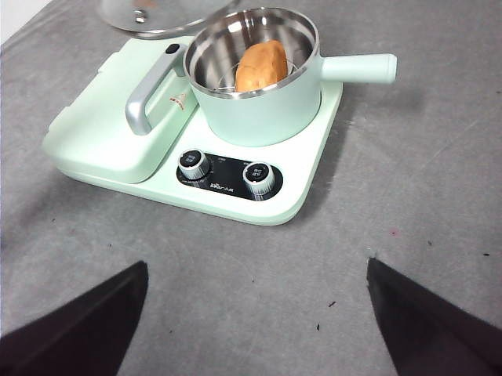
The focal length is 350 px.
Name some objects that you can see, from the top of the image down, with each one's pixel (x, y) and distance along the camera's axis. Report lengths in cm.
orange bread: [261, 65], 38.6 cm
mint green pot: [272, 114], 38.7 cm
mint green electric cooker: [162, 119], 44.4 cm

